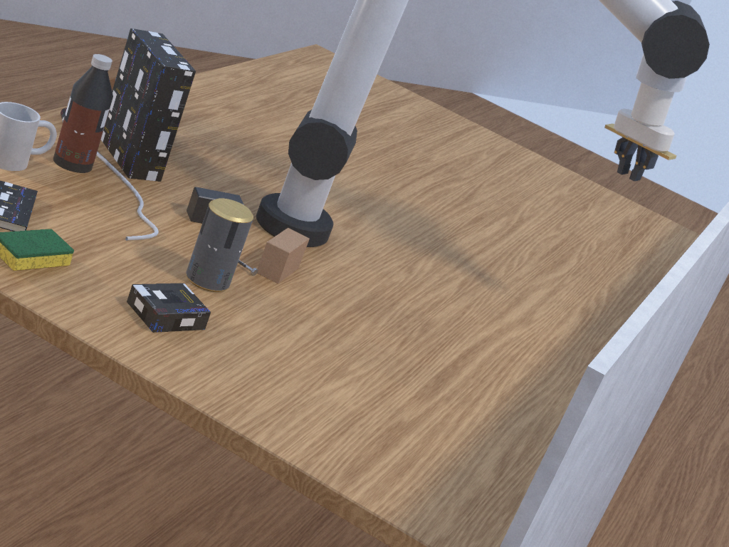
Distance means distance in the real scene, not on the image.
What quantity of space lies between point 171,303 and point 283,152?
78.0 centimetres

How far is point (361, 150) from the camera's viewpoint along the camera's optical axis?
2742 millimetres

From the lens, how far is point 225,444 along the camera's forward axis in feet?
5.603

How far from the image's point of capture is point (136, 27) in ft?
18.078

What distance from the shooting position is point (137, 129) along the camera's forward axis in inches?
87.41

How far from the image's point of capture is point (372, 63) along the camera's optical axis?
84.17 inches

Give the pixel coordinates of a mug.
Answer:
[21,135]

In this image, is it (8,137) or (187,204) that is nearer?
(8,137)

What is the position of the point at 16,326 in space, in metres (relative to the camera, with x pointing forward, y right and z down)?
(3.361, -0.843, 0.128)

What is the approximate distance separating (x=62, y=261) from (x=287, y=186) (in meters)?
0.461

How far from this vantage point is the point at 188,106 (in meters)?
2.623

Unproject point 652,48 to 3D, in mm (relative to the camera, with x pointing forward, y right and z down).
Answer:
(2038, 423, -331)

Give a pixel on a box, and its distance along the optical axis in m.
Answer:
[282,255], 2.075 m

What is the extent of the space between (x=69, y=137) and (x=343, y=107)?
43.0 centimetres

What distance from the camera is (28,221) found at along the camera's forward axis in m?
1.987

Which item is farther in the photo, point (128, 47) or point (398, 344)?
point (128, 47)

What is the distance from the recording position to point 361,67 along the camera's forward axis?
2.134m

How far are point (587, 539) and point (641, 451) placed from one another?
805 mm

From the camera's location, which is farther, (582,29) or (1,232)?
(582,29)
